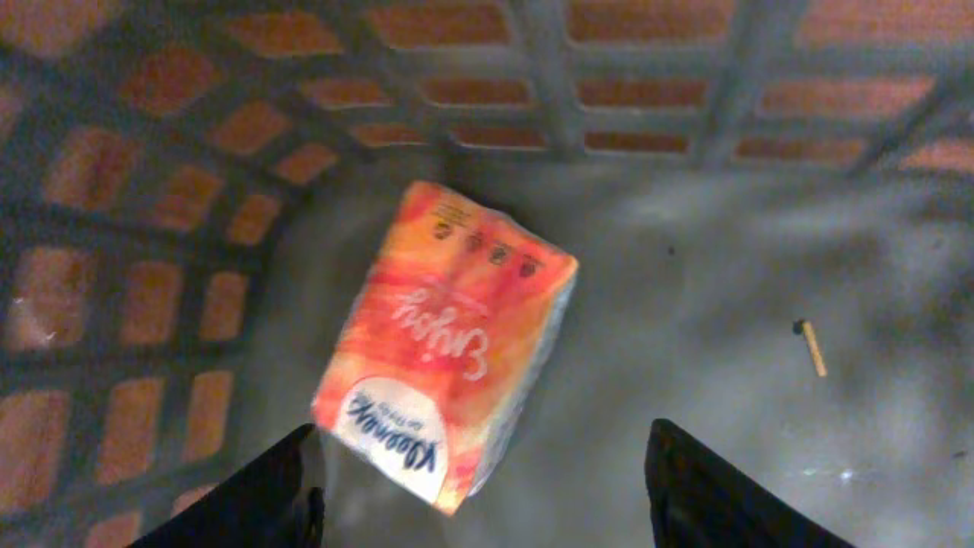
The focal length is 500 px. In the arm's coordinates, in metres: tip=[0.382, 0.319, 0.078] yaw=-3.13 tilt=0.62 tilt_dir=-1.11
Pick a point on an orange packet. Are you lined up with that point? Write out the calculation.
Orange packet: pixel (451, 326)
Spot straight below the gripper: (531, 412)
Offset right in the picture ≈ -0.018 m
Offset up in the picture ≈ 0.023 m
Picture right, in the arm's axes = (cos(yaw), sin(yaw)) = (cos(-3.13), sin(-3.13)) = (-1.000, -0.012)
Picture up, in the arm's axes = (-sin(yaw), cos(yaw)) = (0.012, -1.000)
Move = offset right × picture right + offset up × picture up = -0.018 × (-1.000, -0.012) + 0.023 × (0.012, -1.000) = (0.018, -0.023) m
Target = tip + move = (0.382, 0.319) + (0.018, -0.023) = (0.400, 0.296) m
Distance to move = √(0.018² + (-0.023)²) = 0.029 m
Lined up (within 0.02 m)? 0.029 ≥ 0.02, so no
